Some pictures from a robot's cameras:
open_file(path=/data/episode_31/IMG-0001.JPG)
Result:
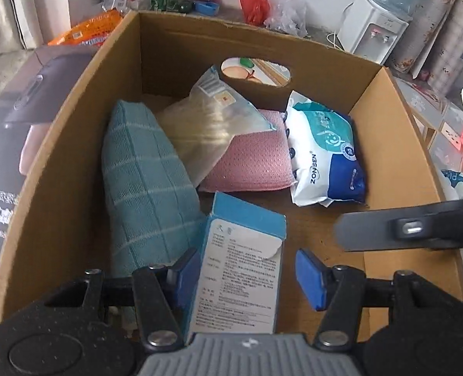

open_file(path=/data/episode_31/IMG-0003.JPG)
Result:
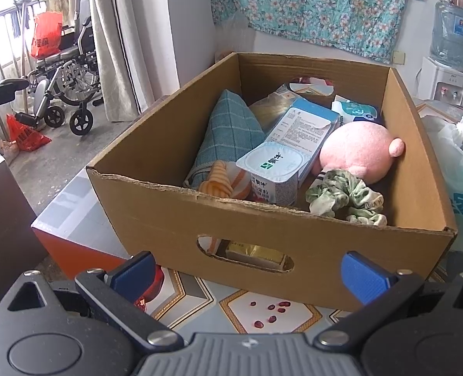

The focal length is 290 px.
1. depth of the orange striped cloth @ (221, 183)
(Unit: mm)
318 mm or so.
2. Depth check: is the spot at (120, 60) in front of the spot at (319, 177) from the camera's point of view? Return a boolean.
false
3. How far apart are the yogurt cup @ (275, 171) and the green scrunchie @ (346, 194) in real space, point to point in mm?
roughly 80 mm
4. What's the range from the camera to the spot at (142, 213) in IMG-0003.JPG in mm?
It's about 243 mm away.
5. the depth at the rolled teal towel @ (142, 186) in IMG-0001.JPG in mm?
Estimated at 228 mm.
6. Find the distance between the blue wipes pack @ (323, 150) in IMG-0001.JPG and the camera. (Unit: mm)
The depth is 278 mm.
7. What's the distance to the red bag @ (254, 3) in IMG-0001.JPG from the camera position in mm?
Depth: 1388 mm.
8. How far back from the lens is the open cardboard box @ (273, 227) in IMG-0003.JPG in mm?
Maybe 197 mm.
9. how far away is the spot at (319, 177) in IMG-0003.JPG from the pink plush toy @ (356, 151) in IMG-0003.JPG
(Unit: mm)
The distance is about 54 mm.
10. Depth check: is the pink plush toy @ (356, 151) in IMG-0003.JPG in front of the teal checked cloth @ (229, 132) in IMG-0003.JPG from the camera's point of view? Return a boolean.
true
